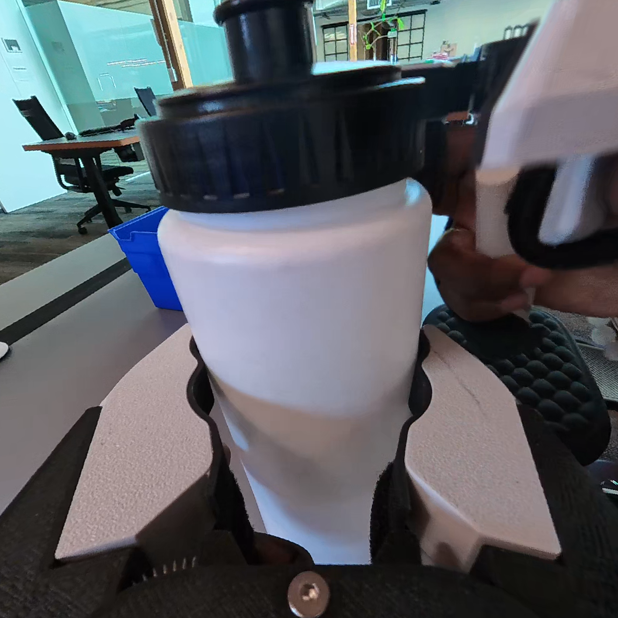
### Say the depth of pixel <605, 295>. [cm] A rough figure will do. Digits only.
16

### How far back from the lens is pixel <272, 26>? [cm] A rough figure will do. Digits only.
7

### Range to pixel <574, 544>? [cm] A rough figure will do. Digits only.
5

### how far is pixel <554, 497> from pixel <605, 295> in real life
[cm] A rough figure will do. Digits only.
13

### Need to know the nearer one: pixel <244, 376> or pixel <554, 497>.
pixel <554, 497>

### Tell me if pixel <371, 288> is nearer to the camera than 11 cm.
Yes.

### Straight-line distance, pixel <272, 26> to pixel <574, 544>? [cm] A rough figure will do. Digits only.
11

